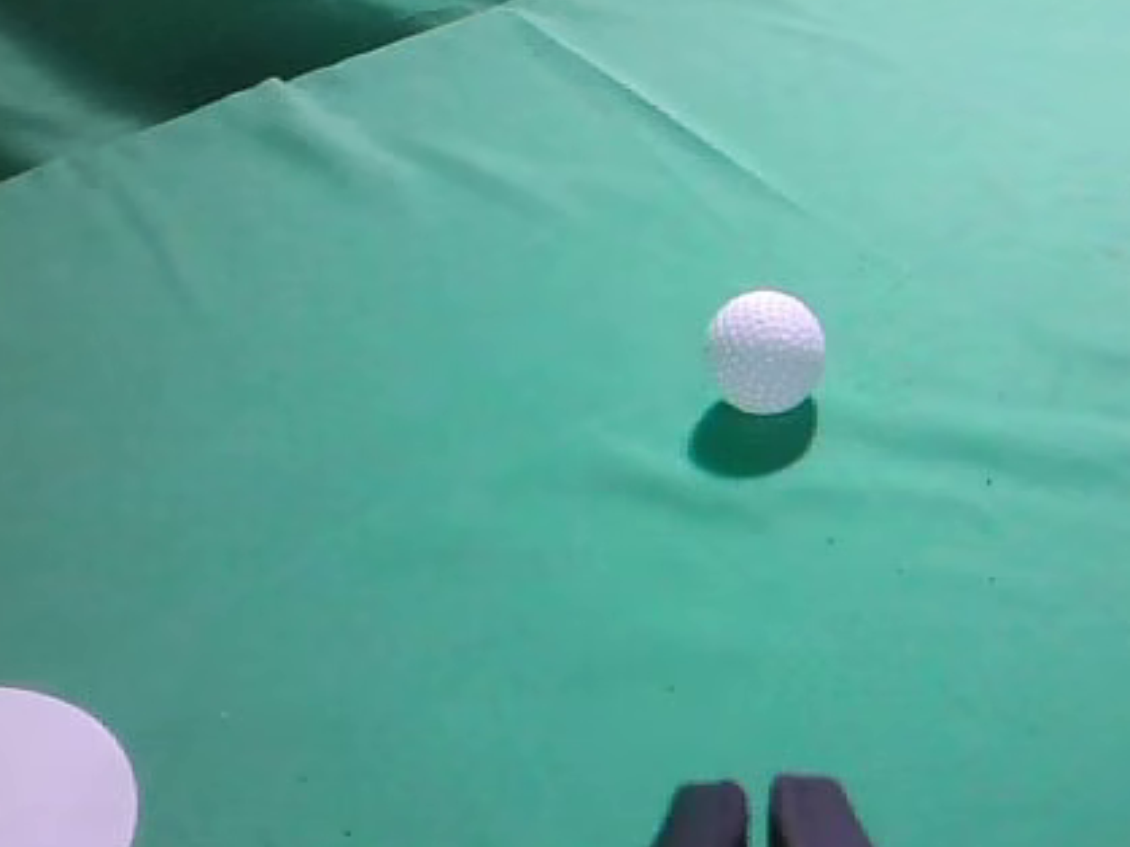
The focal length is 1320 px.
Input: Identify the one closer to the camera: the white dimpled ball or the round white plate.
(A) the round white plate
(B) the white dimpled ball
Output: A
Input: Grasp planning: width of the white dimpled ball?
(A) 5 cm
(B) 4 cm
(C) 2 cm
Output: B
